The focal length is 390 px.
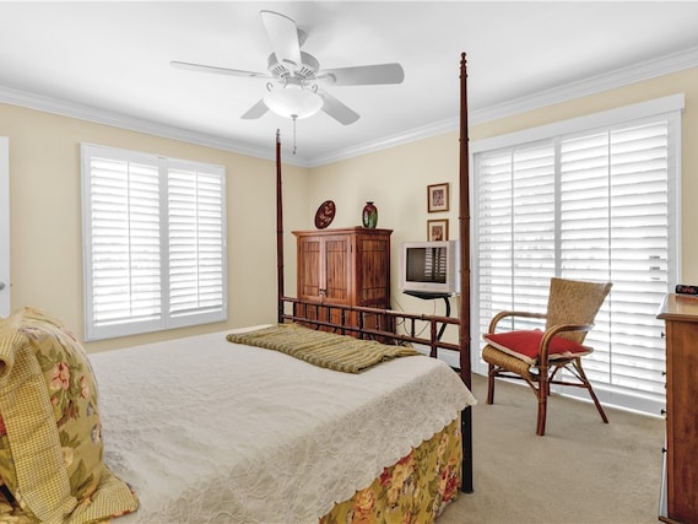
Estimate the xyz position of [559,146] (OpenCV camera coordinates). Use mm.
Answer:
(1716, -937, 3118)

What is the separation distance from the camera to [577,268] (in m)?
3.05

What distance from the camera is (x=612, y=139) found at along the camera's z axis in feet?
9.38

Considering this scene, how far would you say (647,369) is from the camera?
2702mm

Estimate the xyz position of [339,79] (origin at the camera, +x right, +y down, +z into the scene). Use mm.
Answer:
(-54, -1040, 2206)

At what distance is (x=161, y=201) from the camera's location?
3.90 meters

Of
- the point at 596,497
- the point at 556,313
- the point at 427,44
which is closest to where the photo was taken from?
the point at 596,497

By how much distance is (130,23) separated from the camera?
7.16ft

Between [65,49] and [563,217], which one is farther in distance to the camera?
[563,217]

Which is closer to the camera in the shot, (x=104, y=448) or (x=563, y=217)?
(x=104, y=448)

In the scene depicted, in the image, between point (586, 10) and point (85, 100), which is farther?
point (85, 100)

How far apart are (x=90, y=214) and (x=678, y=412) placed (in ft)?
13.8

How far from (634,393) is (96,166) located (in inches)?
187

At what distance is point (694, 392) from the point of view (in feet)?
4.93

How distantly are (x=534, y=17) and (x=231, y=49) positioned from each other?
5.90 ft

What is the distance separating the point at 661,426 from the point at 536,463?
43.2 inches

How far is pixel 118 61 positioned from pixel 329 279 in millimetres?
2626

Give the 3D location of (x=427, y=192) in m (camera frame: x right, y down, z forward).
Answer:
(0.83, -0.73, 4.06)

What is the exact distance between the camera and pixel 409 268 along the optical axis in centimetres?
390

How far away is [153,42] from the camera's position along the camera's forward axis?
237 centimetres

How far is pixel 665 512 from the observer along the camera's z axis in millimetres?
1643

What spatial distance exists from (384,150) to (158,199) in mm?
2455

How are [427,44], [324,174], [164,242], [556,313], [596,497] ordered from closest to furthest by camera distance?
1. [596,497]
2. [427,44]
3. [556,313]
4. [164,242]
5. [324,174]
